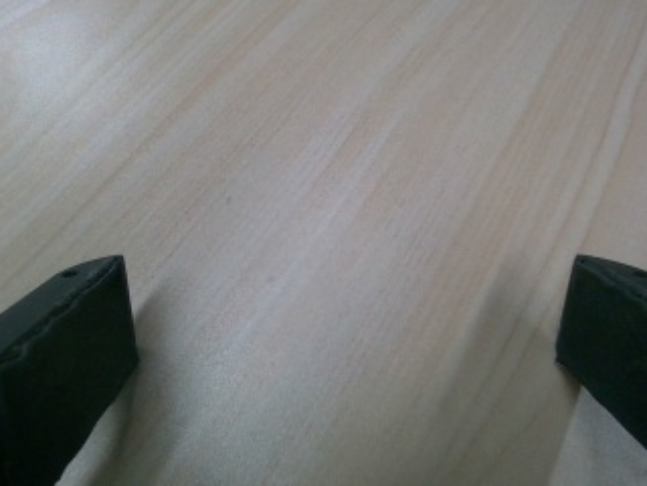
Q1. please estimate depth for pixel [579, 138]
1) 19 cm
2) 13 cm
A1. 2

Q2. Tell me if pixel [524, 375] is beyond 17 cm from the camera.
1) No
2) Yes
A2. 1

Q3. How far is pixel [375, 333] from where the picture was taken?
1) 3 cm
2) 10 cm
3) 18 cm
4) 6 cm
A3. 2

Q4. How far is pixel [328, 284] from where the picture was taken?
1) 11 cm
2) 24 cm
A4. 1

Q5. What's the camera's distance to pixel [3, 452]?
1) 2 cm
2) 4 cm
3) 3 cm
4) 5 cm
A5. 4

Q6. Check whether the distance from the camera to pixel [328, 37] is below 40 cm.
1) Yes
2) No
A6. 1

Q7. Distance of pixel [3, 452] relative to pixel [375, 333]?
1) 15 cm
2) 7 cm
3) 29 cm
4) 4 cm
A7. 2

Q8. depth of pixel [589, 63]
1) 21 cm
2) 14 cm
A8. 2

